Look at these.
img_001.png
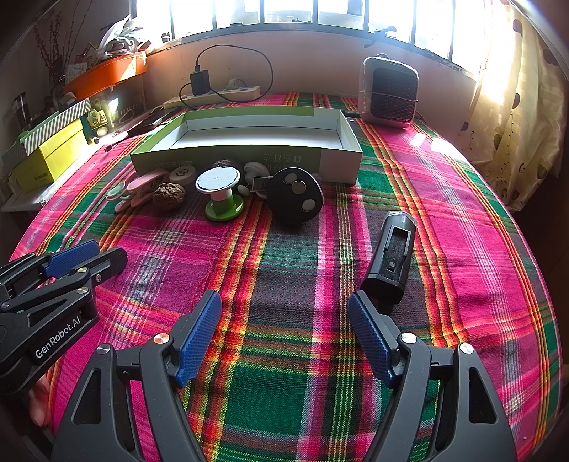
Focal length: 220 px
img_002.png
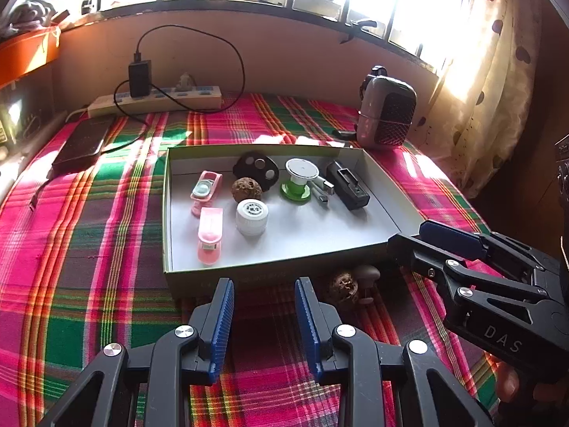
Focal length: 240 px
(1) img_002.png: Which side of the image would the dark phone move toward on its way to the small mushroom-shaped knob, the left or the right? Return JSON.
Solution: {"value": "right"}
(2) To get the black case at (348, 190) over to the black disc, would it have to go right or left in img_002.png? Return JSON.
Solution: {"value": "left"}
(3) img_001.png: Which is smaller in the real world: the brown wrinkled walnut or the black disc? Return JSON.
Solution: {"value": "brown wrinkled walnut"}
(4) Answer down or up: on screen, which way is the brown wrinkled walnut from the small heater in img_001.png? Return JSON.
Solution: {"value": "down"}
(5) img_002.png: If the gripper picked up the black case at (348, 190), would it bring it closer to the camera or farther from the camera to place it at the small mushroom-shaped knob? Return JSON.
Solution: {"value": "closer"}
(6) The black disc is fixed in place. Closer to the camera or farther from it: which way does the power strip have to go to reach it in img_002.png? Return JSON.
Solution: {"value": "closer"}
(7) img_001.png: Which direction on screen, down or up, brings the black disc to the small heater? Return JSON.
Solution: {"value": "up"}
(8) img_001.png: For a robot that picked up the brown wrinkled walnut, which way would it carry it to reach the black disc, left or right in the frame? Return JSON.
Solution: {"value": "right"}
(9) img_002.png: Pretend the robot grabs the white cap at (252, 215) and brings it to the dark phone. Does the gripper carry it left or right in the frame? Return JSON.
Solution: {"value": "left"}
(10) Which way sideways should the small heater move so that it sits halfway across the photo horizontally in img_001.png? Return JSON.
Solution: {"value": "left"}
